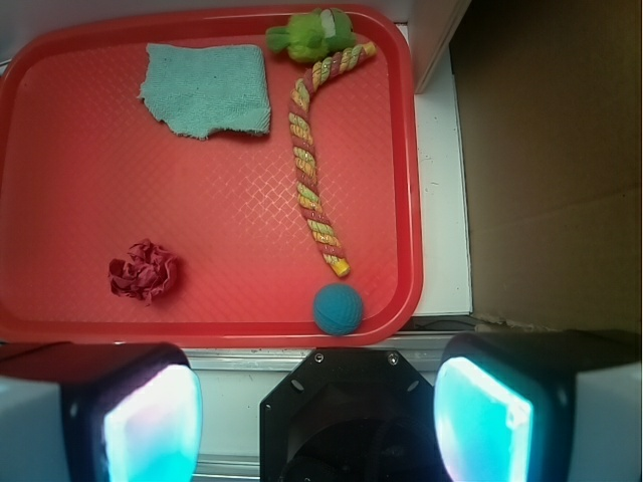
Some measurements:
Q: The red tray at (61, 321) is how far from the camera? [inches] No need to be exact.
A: approx. 11 in
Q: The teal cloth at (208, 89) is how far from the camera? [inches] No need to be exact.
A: approx. 12 in
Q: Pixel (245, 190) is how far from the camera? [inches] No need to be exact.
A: approx. 11 in
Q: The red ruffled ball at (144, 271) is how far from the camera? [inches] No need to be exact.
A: approx. 10 in
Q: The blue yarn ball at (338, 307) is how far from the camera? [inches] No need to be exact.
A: approx. 10 in
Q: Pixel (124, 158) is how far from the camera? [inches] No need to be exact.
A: approx. 12 in
